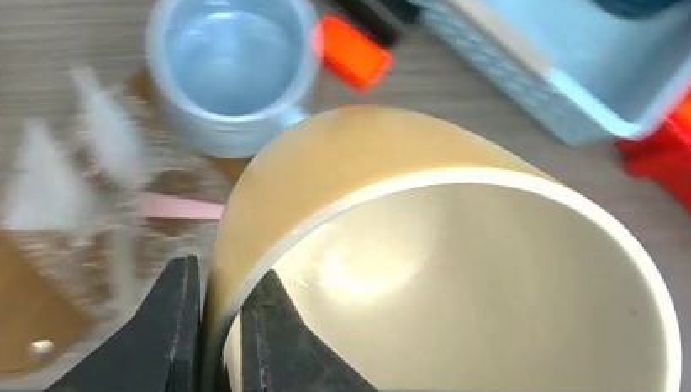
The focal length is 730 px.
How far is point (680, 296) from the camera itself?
21.21 inches

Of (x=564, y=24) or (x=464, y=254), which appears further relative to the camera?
(x=564, y=24)

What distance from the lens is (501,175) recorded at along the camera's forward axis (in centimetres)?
11.6

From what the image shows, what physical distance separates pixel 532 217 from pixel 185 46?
343mm

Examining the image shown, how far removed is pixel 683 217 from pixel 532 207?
17.21 inches

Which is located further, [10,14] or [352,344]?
[10,14]

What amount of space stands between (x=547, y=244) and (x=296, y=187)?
0.183 ft

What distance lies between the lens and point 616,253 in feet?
0.429

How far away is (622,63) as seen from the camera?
0.552 m

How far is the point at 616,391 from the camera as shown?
143mm

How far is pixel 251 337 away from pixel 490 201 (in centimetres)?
8.7

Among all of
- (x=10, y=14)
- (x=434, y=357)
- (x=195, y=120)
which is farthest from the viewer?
(x=10, y=14)

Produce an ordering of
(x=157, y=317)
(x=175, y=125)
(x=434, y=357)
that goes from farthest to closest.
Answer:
(x=175, y=125)
(x=434, y=357)
(x=157, y=317)

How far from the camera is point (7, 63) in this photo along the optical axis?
1.566 ft

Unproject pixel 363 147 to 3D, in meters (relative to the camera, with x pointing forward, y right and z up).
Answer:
(0.137, 0.003, 0.009)

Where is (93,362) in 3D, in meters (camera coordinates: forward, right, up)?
(0.087, -0.031, -0.021)

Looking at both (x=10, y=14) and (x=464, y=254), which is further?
(x=10, y=14)

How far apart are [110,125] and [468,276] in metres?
0.231

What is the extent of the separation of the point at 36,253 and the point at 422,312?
0.253 metres

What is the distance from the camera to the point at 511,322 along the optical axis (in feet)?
0.555

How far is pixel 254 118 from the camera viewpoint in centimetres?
38.9

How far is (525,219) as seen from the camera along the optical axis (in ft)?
0.525

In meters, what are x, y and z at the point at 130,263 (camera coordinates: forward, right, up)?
(0.382, -0.117, -0.037)
